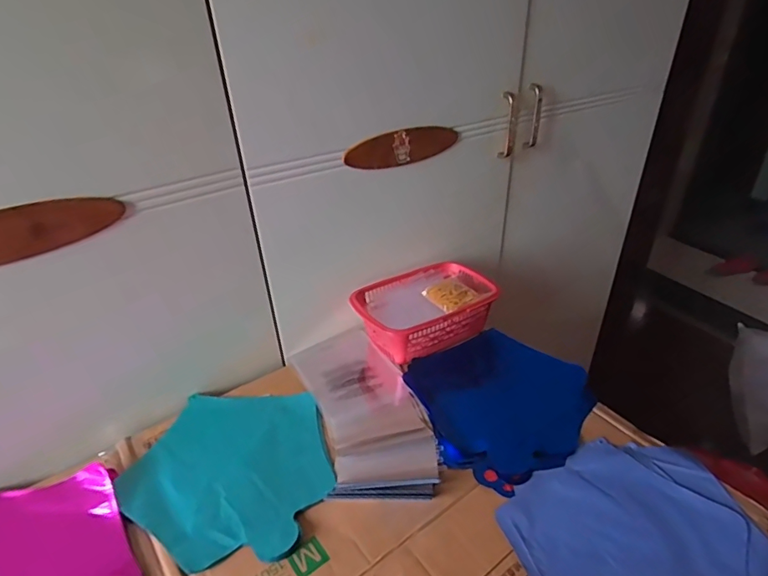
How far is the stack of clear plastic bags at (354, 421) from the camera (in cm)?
65.0
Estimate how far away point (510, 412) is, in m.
0.65
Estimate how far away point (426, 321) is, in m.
0.73
